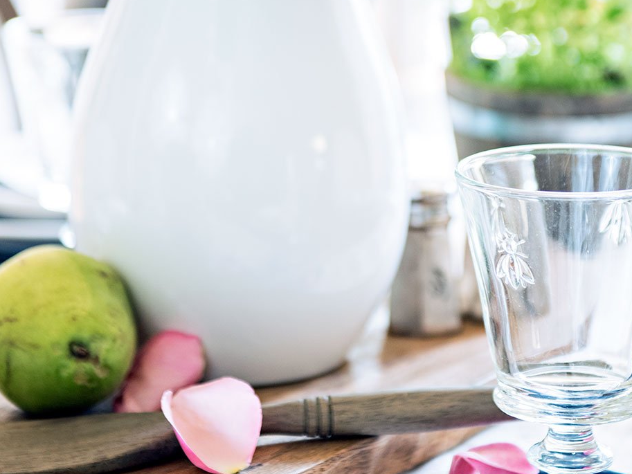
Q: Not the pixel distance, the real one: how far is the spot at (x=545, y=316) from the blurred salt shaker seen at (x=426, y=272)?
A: Approximately 8.2 in.
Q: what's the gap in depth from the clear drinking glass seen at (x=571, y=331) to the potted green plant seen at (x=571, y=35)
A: I'd say 17.1 in.
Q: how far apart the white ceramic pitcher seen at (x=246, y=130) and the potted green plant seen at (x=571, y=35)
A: Approximately 14.5 in.
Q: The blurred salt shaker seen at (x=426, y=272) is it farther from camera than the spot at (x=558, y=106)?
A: Nope.
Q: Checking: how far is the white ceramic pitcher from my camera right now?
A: It's roughly 30.1 in from the lens.
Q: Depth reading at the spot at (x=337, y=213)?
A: It's roughly 30.5 in from the lens.
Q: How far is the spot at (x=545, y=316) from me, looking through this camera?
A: Approximately 25.6 in.
